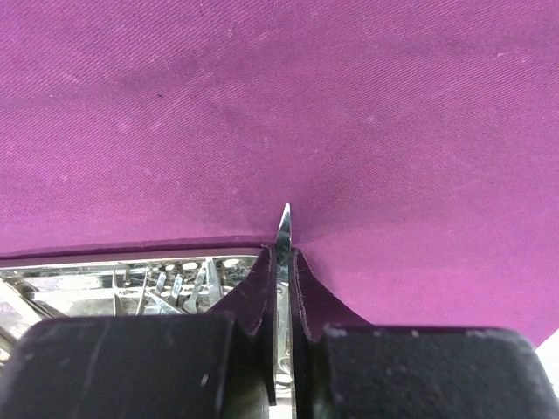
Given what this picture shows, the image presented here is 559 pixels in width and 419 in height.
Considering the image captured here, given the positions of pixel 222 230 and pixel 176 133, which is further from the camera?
pixel 222 230

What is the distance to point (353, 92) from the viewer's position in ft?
0.347

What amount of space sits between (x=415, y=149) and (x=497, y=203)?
0.048 meters

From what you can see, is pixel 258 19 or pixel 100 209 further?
pixel 100 209

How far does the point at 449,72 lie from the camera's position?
3.97 inches

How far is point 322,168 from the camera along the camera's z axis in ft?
0.419

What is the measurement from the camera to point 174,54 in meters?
0.098

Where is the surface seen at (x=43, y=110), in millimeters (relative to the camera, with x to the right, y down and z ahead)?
(-80, -34, 112)

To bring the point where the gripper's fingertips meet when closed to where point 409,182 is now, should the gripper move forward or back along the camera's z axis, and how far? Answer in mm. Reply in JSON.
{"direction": "back", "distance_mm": 18}

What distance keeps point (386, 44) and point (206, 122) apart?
2.37 inches

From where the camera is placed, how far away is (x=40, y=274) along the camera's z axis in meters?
0.181

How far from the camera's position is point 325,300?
0.089m

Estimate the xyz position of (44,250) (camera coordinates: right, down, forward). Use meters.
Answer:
(-0.118, 0.017, 0.166)

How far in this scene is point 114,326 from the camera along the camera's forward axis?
33 mm

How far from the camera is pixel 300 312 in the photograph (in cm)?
8.0

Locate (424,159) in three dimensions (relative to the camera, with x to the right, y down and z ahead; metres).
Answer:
(0.050, -0.020, 0.123)

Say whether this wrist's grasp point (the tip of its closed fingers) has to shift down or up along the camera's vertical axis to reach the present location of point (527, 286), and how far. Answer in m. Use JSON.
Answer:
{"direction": "down", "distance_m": 0.020}

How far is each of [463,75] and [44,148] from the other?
143 millimetres

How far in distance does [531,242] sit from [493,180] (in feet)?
0.160

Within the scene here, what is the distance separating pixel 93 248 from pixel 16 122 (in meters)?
0.068

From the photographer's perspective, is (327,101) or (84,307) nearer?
(327,101)

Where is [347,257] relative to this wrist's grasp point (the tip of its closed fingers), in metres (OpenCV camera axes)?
(0.031, 0.003, 0.017)

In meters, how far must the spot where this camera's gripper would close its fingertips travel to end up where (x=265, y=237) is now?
0.013

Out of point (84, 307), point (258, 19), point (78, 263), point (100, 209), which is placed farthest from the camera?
point (84, 307)

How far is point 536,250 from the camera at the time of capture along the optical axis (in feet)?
0.522

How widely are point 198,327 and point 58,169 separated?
0.419 ft

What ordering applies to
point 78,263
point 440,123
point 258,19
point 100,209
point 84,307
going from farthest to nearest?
point 84,307 > point 78,263 > point 100,209 > point 440,123 > point 258,19
